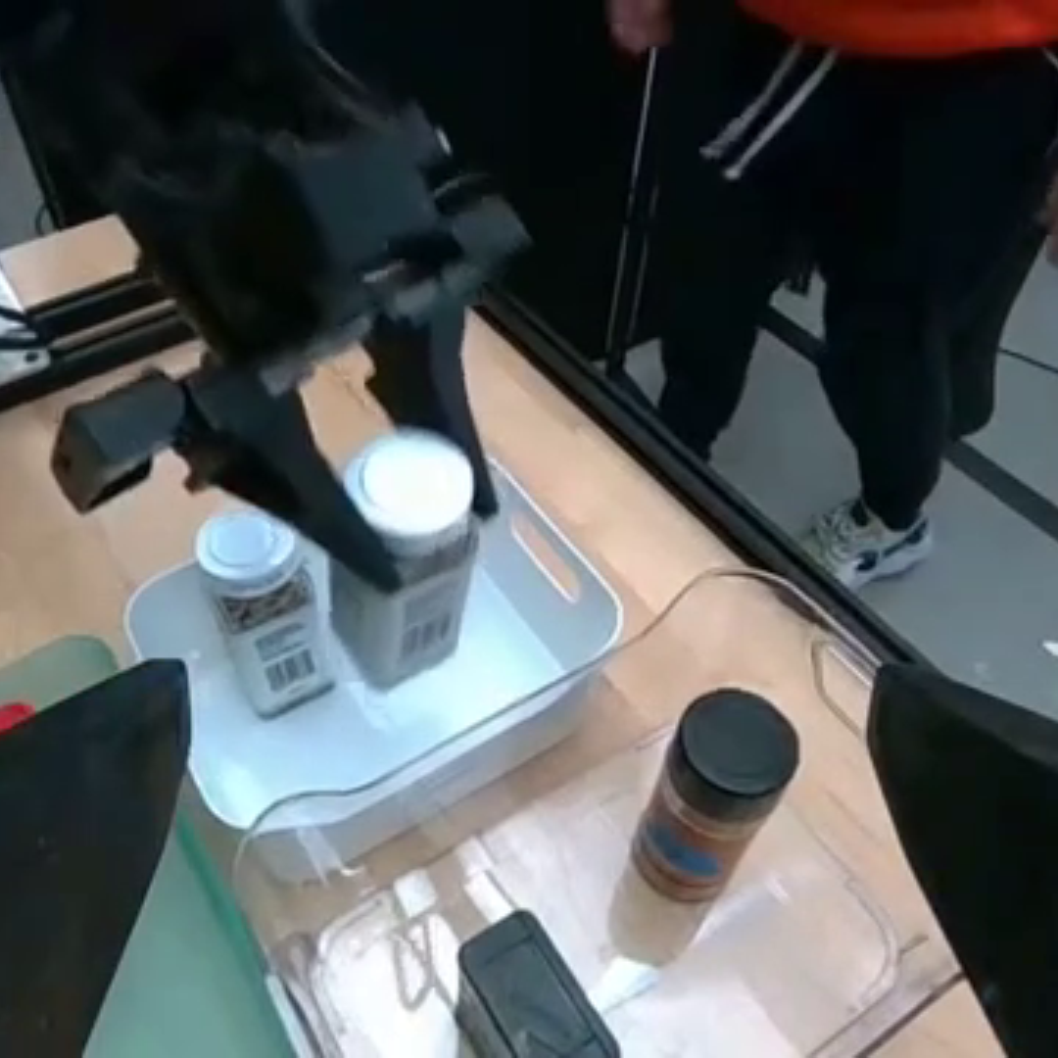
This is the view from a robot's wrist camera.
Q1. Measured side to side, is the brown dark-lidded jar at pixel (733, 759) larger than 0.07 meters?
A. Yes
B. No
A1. B

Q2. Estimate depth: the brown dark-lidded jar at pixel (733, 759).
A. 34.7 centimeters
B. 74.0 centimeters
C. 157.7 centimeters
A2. A

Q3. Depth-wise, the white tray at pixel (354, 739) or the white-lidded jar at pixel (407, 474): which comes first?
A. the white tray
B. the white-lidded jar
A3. B

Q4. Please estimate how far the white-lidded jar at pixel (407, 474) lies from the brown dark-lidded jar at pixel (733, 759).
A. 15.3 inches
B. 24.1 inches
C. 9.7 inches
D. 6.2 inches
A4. D

